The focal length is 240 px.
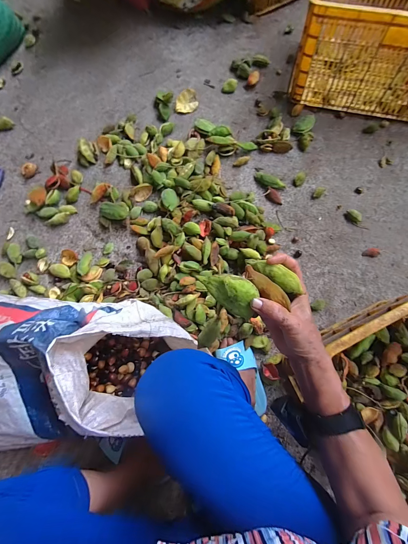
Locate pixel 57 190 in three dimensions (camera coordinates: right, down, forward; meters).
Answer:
(-0.542, -0.304, 0.967)

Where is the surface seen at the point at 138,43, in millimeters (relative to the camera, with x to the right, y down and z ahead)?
(-300, -1072, 1184)

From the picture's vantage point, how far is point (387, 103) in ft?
2.918

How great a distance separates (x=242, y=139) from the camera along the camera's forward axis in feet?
3.167

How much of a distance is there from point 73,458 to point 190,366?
2.191 ft

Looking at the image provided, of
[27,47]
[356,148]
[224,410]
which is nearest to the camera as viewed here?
[224,410]

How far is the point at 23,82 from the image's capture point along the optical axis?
3.920 feet

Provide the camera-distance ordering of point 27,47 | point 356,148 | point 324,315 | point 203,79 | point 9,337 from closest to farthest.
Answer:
point 9,337, point 324,315, point 356,148, point 203,79, point 27,47

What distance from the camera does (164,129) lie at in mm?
976

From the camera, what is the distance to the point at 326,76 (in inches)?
34.44

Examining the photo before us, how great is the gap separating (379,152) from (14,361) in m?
1.310

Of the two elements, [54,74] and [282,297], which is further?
[54,74]

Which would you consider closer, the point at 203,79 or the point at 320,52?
the point at 320,52

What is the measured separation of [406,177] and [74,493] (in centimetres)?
128.5

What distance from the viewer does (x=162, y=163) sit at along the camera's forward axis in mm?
914

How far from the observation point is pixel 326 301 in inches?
29.82

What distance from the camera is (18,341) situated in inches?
20.75

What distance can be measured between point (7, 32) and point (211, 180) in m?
1.243

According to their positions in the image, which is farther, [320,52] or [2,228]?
[2,228]

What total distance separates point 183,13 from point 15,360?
5.304 ft

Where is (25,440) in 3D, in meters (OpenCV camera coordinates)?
(-0.424, 0.404, 0.616)

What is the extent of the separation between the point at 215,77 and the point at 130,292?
3.323ft

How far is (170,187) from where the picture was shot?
903 mm
